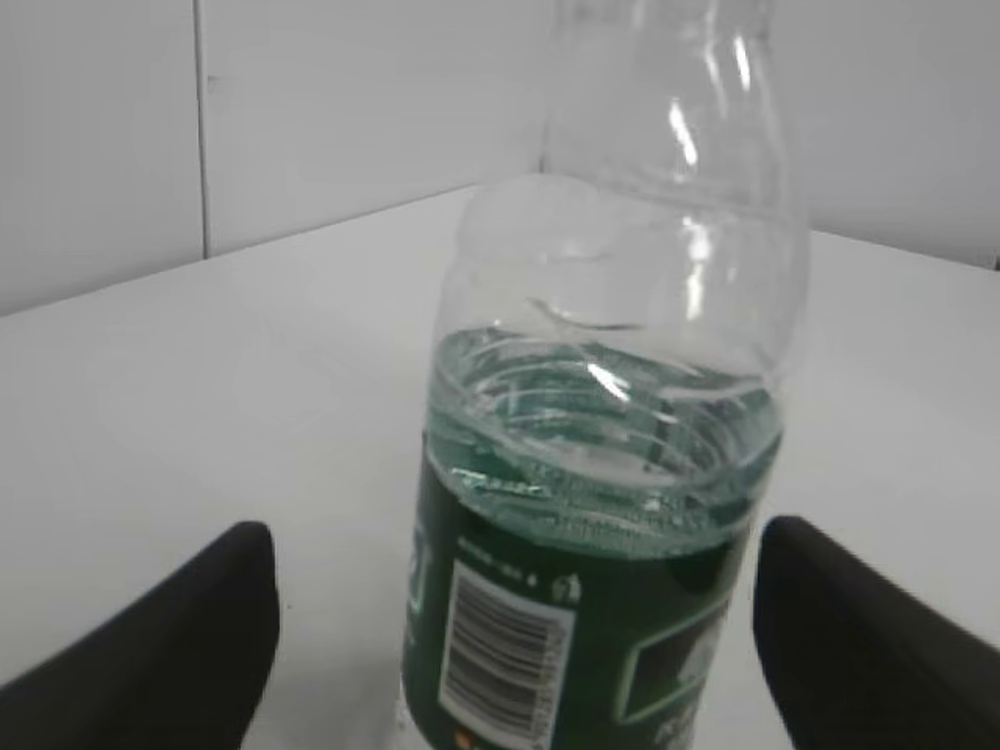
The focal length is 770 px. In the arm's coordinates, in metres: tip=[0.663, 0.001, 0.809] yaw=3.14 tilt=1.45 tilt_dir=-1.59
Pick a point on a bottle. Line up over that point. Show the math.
Bottle: pixel (622, 300)
Where the gripper would land: (517, 575)
Error right in the picture ≈ 0.076 m
Error up in the picture ≈ 0.316 m
Picture right, in the arm's axes = (cos(yaw), sin(yaw)) = (cos(3.14), sin(3.14)) = (-1.000, 0.002)
Picture up, in the arm's axes = (-sin(yaw), cos(yaw)) = (-0.002, -1.000)
Move = error right × picture right + error up × picture up = 0.076 × (-1.000, 0.002) + 0.316 × (-0.002, -1.000) = (-0.077, -0.316) m
Target = tip + move = (0.663, 0.001) + (-0.077, -0.316) = (0.586, -0.315) m
Distance to move = √((-0.077)² + (-0.316)²) = 0.325 m
Lined up to begin with (within 0.02 m)? 0.325 ≥ 0.02, so no
